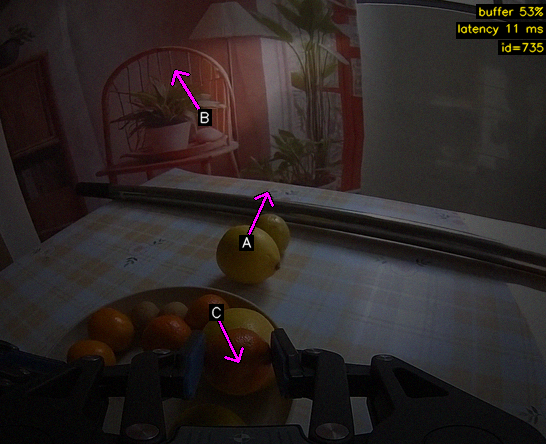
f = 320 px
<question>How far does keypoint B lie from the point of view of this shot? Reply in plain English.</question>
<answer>87.3 centimeters.</answer>
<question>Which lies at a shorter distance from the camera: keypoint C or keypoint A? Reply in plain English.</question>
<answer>That's keypoint C.</answer>
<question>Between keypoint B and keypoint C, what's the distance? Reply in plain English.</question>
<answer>94.8 centimeters</answer>
